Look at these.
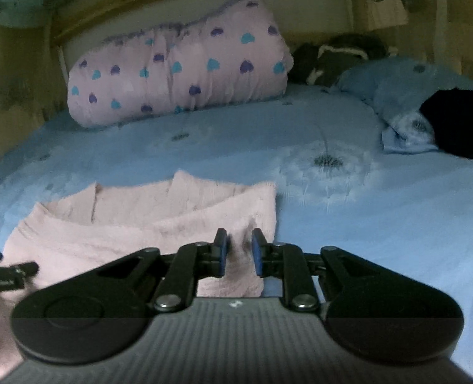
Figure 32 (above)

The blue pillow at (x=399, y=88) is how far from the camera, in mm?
459
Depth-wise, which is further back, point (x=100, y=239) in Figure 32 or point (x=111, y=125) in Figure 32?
point (x=111, y=125) in Figure 32
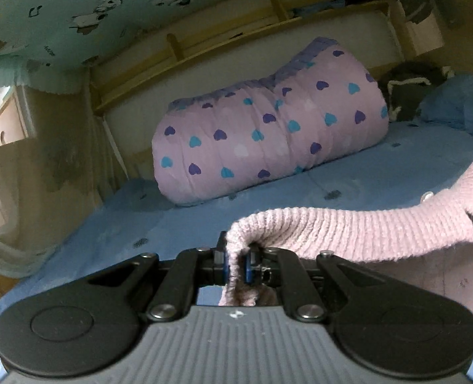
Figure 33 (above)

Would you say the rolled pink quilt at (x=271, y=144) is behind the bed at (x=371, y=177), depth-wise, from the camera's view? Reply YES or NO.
YES.
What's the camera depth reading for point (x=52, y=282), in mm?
612
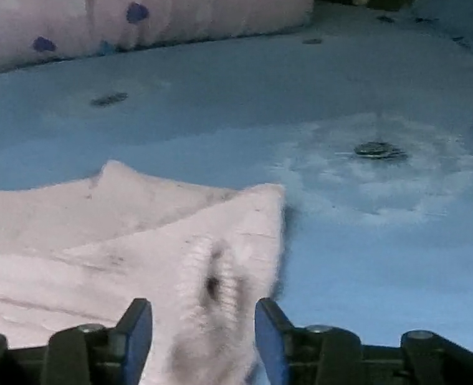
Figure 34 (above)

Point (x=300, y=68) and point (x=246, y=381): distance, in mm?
487
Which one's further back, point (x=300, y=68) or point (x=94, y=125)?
point (x=300, y=68)
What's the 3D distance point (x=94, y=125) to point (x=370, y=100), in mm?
316
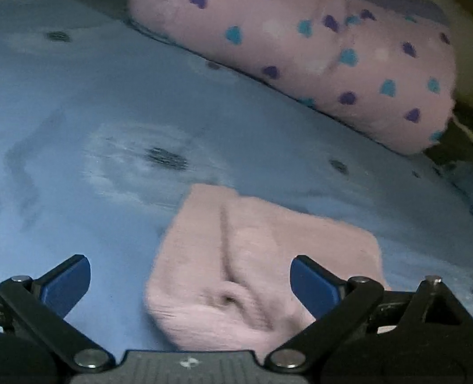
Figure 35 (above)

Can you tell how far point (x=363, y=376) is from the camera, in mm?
55
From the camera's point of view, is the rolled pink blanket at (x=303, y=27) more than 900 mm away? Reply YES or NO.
NO.
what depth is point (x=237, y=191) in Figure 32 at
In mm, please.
288
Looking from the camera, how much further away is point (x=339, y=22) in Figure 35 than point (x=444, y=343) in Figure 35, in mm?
588
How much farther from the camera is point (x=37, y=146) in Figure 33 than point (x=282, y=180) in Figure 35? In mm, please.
356
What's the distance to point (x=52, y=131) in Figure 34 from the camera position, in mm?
521
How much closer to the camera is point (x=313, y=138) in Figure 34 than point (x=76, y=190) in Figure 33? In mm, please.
647
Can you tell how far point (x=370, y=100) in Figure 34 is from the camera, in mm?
484
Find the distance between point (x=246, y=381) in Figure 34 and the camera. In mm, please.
199
